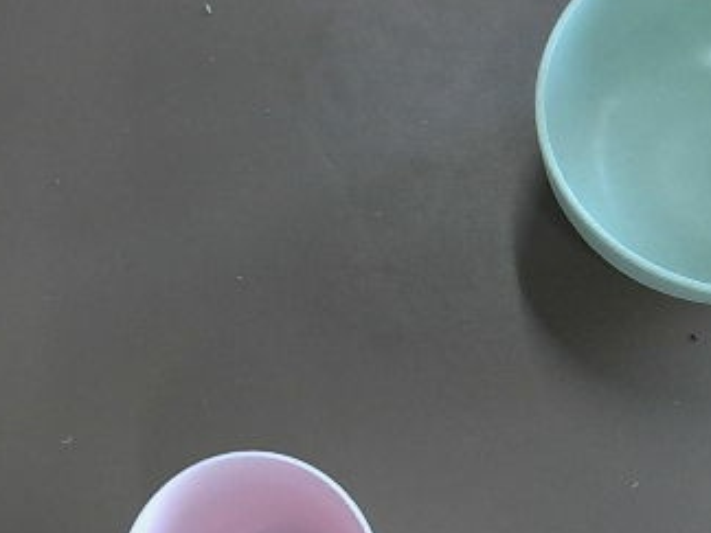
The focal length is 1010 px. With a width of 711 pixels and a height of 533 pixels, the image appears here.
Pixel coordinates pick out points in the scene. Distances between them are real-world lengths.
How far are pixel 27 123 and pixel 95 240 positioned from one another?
6.1 centimetres

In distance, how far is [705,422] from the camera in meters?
0.36

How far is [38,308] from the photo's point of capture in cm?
39.4

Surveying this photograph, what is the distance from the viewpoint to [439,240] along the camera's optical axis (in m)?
0.39

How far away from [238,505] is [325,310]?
8.9 centimetres

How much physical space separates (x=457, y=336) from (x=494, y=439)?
0.134 feet

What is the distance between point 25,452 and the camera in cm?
37.5

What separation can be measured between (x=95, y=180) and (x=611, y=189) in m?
0.20

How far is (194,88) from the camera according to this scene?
1.379ft

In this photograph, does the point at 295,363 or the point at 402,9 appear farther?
the point at 402,9

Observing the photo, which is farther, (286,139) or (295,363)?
(286,139)

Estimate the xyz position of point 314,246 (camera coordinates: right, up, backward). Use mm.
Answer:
(-16, 8, -395)

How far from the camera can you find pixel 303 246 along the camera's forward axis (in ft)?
1.30

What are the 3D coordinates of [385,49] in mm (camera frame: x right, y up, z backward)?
(11, 87, -420)

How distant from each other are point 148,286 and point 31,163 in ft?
0.24

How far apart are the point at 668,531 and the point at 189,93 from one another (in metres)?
0.25

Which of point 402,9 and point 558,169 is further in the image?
point 402,9

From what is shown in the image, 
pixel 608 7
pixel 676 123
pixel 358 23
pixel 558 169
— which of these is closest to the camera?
pixel 558 169

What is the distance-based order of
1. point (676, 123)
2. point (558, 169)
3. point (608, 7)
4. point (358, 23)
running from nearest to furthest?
point (558, 169), point (608, 7), point (676, 123), point (358, 23)

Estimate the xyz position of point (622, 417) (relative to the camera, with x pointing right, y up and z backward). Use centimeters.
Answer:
(9.5, -5.4, -36.7)

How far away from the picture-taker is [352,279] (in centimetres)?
39.0

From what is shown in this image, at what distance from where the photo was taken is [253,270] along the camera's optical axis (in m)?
0.39

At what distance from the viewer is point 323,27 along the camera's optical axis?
1.396 ft
